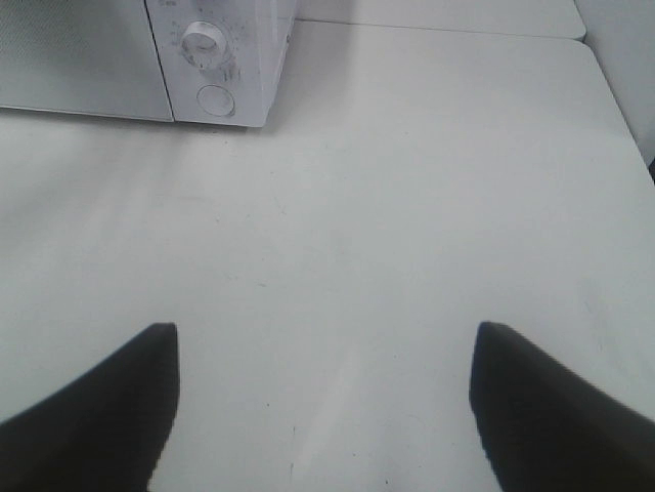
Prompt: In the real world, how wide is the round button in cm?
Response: 3.6 centimeters

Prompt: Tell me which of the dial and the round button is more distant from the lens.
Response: The round button

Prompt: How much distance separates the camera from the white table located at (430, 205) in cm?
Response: 48.0 centimeters

